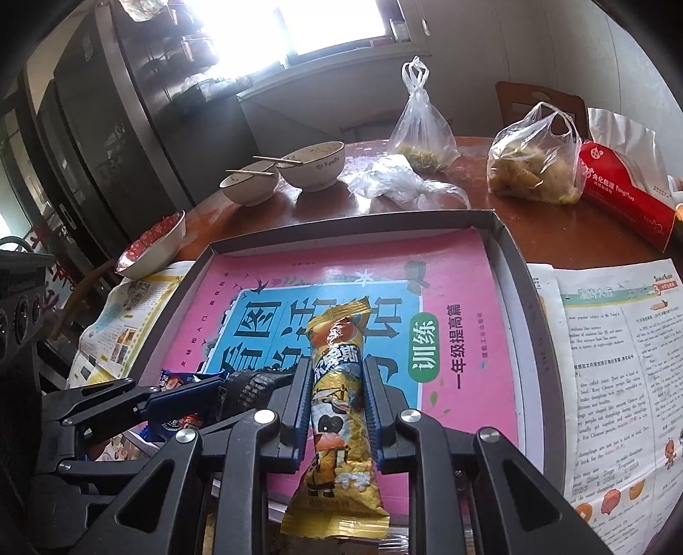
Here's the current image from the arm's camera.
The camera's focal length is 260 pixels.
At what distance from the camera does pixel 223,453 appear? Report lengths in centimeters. 6.5
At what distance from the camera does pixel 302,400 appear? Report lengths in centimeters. 9.1
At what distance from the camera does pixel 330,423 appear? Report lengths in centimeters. 9.0
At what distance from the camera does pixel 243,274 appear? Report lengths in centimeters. 26.3
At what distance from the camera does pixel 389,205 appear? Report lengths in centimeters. 31.0
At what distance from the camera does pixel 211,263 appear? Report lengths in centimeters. 28.0
